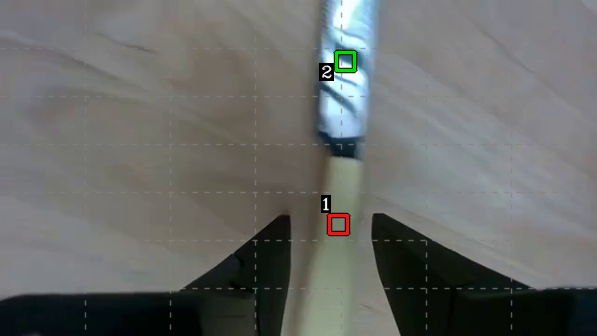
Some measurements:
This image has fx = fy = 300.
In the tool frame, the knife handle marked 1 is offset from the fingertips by 0.4 centimeters right, 0.2 centimeters down and 0.3 centimeters forward.
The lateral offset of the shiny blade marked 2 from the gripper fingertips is 0.6 centimeters right.
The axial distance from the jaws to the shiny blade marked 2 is 1.6 centimeters.
